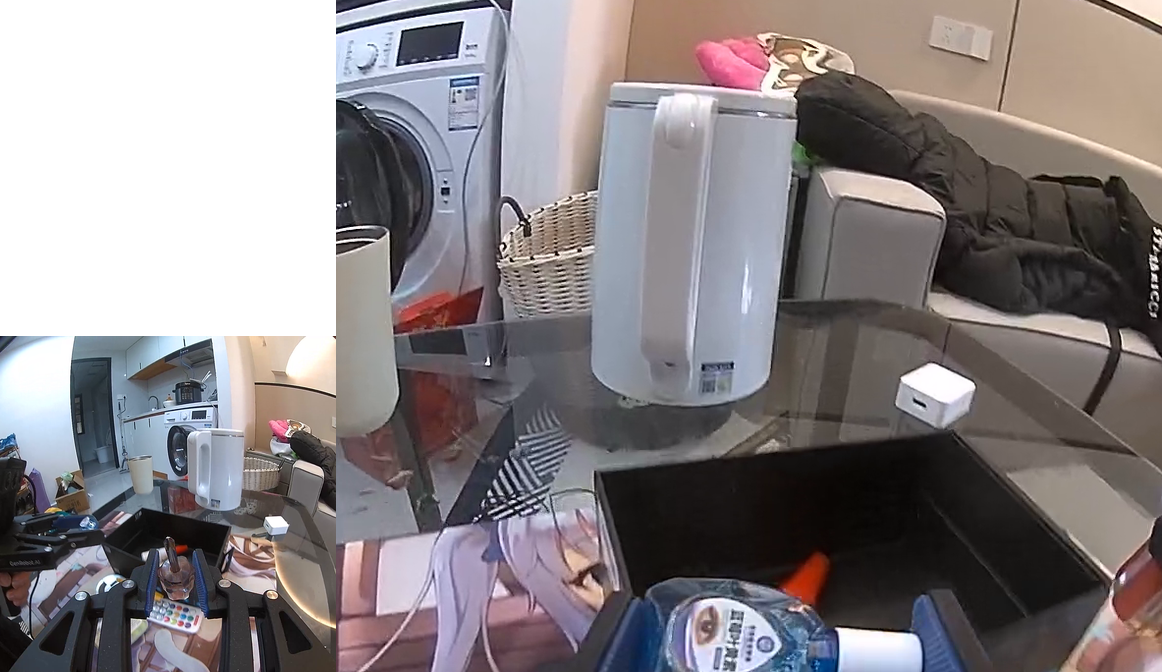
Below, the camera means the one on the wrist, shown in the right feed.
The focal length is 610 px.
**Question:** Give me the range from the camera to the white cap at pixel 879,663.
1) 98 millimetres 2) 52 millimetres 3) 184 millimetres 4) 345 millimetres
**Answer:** 1

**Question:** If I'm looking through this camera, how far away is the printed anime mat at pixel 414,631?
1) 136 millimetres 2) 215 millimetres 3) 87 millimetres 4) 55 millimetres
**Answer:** 2

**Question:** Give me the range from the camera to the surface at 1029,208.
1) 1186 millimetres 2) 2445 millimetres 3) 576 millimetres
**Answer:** 1

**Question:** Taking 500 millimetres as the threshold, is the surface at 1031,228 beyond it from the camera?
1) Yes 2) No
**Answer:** 1

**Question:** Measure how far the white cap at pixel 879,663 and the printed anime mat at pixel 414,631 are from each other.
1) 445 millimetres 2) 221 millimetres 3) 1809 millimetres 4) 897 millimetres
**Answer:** 2

